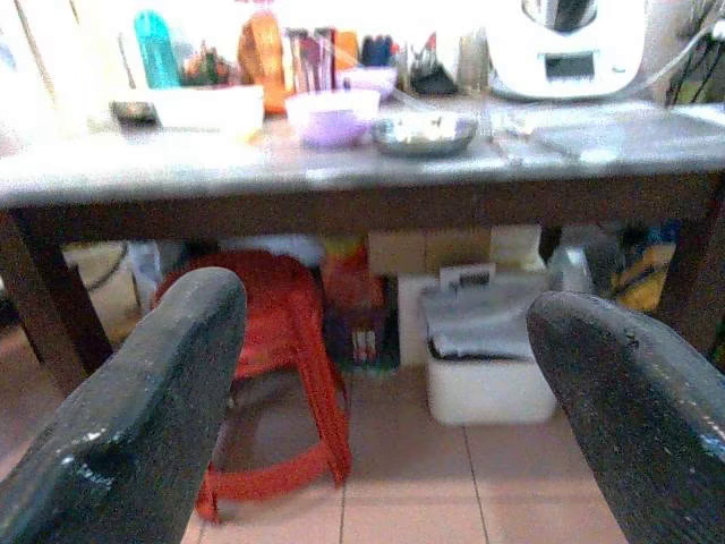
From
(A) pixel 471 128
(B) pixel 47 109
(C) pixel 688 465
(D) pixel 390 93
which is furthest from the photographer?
(B) pixel 47 109

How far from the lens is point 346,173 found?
1.868 feet

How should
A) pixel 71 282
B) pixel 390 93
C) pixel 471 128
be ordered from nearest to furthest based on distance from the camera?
pixel 471 128 → pixel 71 282 → pixel 390 93

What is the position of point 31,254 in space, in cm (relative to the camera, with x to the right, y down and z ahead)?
(-49.2, -2.5, 66.6)

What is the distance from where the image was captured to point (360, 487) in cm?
98.2

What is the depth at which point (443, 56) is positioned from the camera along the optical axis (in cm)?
107.6

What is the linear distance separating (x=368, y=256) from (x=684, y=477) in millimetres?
1111

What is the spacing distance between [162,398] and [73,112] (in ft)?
4.476

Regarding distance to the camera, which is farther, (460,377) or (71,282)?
(460,377)

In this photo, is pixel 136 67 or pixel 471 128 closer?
pixel 471 128

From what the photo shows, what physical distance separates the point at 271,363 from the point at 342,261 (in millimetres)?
466

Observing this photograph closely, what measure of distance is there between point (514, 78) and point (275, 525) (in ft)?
3.295

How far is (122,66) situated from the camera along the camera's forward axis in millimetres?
1110

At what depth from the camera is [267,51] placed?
1034 millimetres

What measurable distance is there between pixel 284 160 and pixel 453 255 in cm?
59.3

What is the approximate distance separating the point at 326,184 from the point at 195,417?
0.516m

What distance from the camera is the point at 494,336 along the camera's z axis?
0.999 metres

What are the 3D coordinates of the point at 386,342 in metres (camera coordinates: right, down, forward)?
(0.054, 0.202, 1.304)

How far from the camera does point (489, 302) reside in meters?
1.067

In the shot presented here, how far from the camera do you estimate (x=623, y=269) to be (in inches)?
42.10

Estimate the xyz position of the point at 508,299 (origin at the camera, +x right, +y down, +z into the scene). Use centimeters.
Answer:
(32.6, 6.6, 106.9)

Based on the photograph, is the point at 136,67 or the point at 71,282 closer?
the point at 71,282

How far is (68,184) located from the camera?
0.600m
